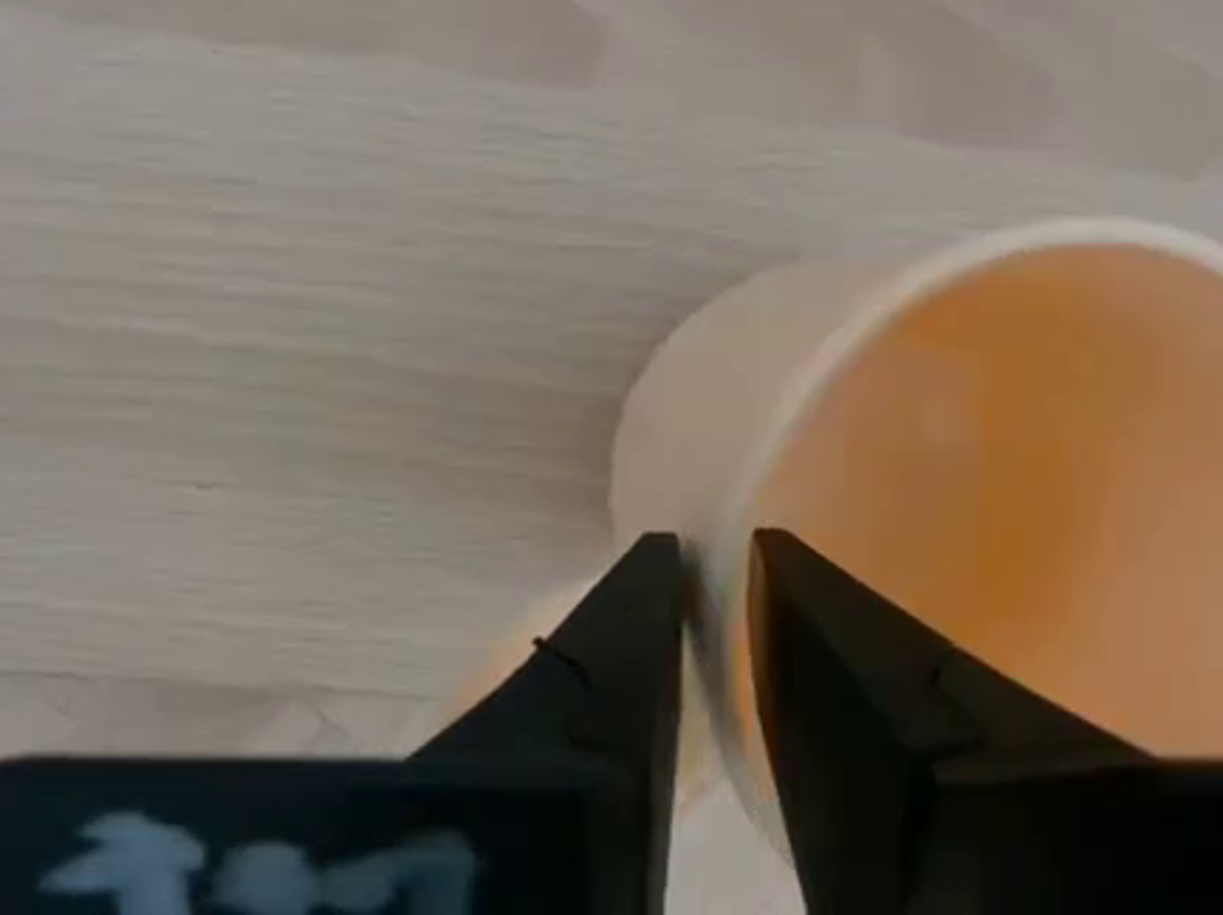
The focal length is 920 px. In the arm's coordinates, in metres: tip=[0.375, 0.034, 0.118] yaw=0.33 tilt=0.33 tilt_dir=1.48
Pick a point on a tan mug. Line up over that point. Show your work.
Tan mug: at (1049, 419)
Going straight down, the gripper lands at: (628, 484)
Error right in the image ≈ 0.068 m
Error up in the image ≈ 0.015 m
Image right, in the arm's axes = (cos(yaw), sin(yaw)) = (cos(0.33), sin(0.33)) = (0.946, 0.324)
Image up, in the arm's axes = (-sin(yaw), cos(yaw)) = (-0.324, 0.946)
Move = error right · image right + error up · image up = 0.068 · (0.946, 0.324) + 0.015 · (-0.324, 0.946) = (0.059, 0.036) m
New position = tip + move = (0.375, 0.034) + (0.059, 0.036) = (0.434, 0.070) m
Length of the move = √(0.059² + 0.036²) = 0.069 m
Already lined up (within 0.02 m)? 0.069 ≥ 0.02, so no
